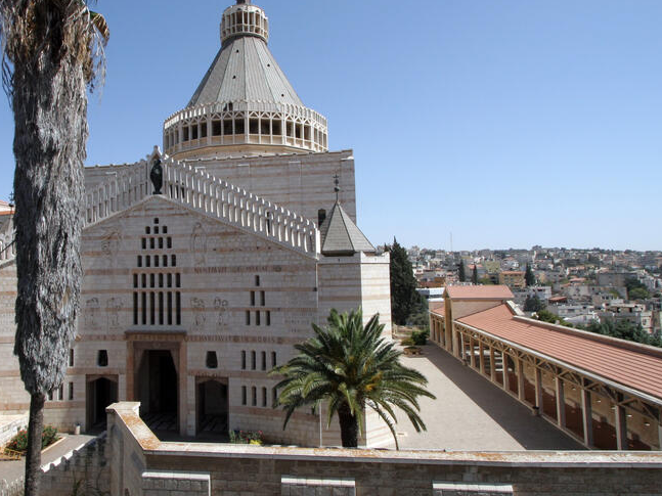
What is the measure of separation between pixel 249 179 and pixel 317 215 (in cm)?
443

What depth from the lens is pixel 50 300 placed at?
33.1 feet

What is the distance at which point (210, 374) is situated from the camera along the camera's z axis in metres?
21.0

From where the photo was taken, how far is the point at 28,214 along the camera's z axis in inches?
398

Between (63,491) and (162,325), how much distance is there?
8.49 meters

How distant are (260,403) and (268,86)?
20840 mm

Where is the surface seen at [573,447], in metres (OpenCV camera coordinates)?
(8.61, 7.22, 19.71)

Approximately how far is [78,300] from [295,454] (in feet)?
19.3

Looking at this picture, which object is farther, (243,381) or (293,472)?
(243,381)

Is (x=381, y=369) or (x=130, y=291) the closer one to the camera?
(x=381, y=369)

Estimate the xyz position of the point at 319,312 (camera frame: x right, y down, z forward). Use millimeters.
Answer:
(-519, 2564, 20241)

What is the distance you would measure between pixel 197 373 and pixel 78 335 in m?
5.71

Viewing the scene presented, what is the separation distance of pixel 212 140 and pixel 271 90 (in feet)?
18.9

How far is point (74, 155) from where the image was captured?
35.2 ft

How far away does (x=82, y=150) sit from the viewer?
11.1 meters

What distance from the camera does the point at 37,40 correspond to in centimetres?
1039

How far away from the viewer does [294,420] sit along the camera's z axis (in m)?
19.7

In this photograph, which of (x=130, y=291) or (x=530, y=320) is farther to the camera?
(x=530, y=320)

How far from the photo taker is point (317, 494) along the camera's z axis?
9.95 metres

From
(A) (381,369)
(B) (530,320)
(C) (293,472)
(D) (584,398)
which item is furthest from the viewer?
(B) (530,320)

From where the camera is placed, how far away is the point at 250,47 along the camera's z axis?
35.2 metres

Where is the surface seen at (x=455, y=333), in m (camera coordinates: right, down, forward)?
(9.17, 6.48, 39.81)

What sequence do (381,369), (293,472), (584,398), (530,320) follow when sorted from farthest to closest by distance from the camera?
(530,320), (584,398), (381,369), (293,472)
